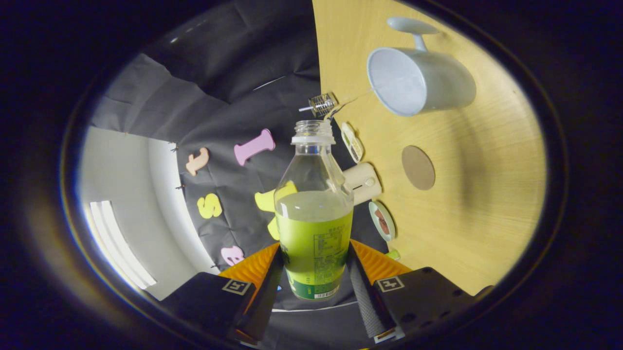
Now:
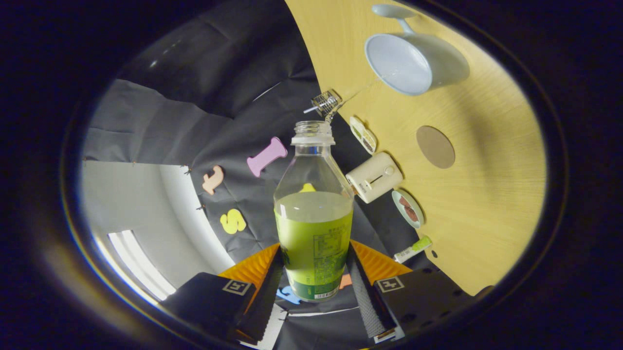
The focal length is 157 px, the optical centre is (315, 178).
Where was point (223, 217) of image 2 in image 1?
[200, 200]
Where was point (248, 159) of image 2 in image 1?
[235, 146]
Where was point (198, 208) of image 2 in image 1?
[178, 187]
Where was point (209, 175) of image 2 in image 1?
[195, 155]
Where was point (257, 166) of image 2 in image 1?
[243, 154]
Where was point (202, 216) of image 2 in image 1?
[180, 195]
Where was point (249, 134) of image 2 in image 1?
[241, 122]
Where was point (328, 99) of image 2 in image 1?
[326, 102]
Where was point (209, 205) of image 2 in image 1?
[188, 186]
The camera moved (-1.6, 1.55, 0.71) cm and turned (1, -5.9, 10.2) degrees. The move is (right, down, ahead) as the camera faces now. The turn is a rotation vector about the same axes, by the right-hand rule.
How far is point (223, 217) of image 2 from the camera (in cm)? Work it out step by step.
Same point in image 1: (200, 200)
Lens distortion: too large to triangulate
Depth by eye ≈ 99.8 cm
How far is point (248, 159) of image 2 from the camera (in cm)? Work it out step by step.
Same point in image 1: (235, 146)
Lens distortion: too large to triangulate
Depth by eye ≈ 93.4 cm
